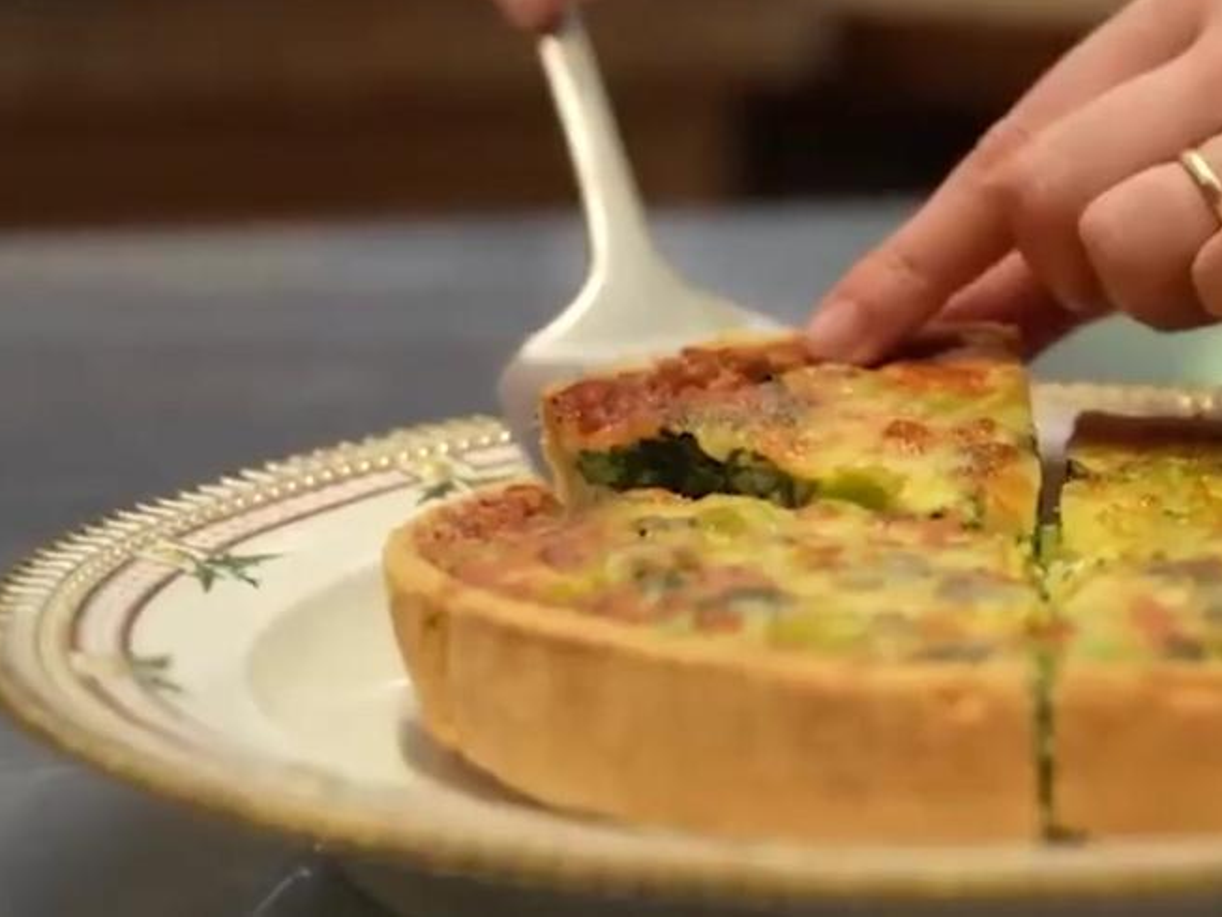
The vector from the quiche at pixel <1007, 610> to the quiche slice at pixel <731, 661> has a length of 5.8 centimeters.
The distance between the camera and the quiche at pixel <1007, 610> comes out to 83.1 centimeters.
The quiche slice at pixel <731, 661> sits 79.9 centimeters from the camera.
